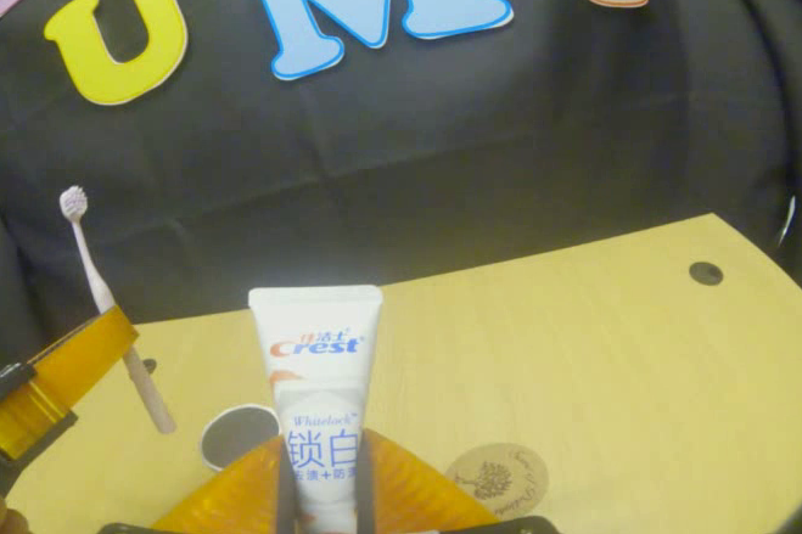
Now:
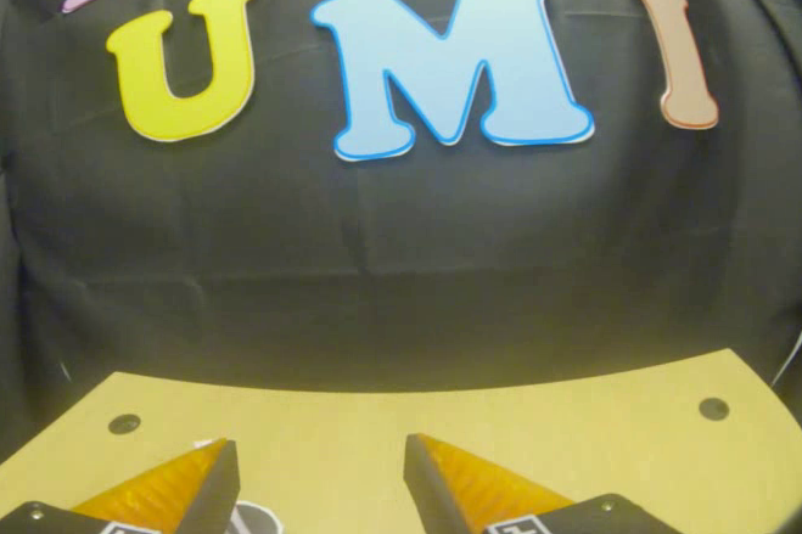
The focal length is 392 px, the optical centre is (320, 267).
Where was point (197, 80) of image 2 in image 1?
[135, 44]
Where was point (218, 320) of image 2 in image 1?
[208, 254]
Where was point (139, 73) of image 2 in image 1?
[80, 51]
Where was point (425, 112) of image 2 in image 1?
[348, 24]
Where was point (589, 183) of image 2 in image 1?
[521, 60]
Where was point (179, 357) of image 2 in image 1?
[182, 298]
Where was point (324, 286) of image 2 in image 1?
[294, 200]
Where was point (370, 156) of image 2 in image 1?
[306, 72]
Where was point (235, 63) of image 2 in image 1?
[166, 20]
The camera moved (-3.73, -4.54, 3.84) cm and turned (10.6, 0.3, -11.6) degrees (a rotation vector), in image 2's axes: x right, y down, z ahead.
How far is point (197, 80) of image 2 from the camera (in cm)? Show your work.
Match in image 1: (135, 44)
Lens distortion: too large to triangulate
Estimated depth ≈ 57.1 cm
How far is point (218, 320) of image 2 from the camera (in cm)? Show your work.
Match in image 1: (208, 254)
Lens distortion: too large to triangulate
Estimated depth ≈ 68.2 cm
